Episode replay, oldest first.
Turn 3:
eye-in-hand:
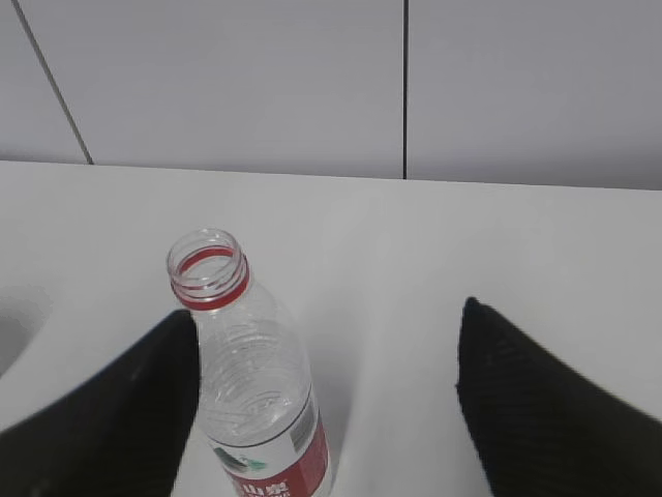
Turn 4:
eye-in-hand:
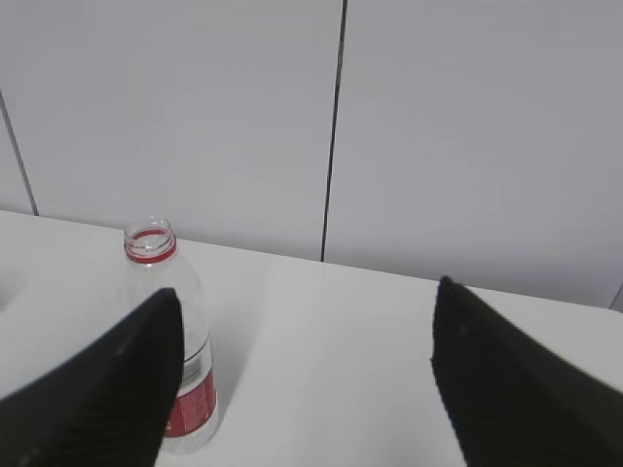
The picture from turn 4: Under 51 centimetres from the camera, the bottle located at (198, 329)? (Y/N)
Y.
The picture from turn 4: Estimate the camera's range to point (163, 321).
Looks like 10.7 centimetres.
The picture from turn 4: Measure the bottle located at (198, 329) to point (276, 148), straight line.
Somewhere around 27.5 centimetres.
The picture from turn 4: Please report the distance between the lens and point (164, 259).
Somewhere near 30.7 centimetres.
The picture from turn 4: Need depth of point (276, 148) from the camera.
56.3 centimetres from the camera.
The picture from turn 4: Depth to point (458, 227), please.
Roughly 58.3 centimetres from the viewpoint.
